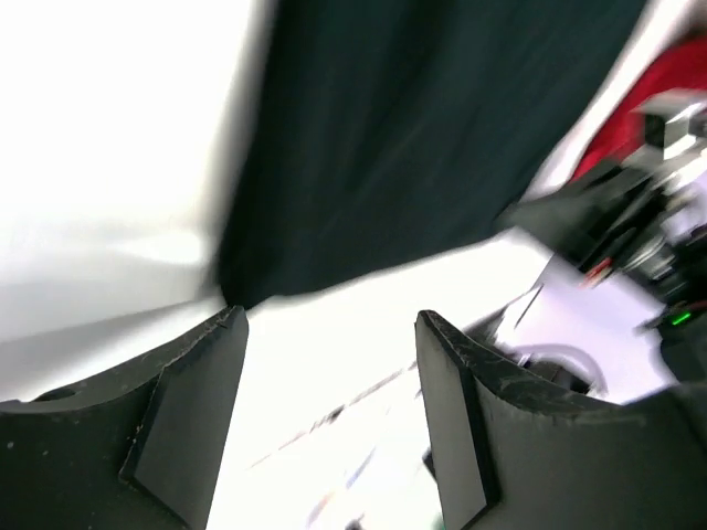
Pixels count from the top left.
[INFO] camera proximity the spot at pixel column 483, row 114 vs the spot at pixel column 629, row 129: The spot at pixel column 483, row 114
[INFO] the spot at pixel column 500, row 480 depth (from camera): 6.7 centimeters
[INFO] camera range to the spot at pixel column 87, row 326: 12.5 centimeters
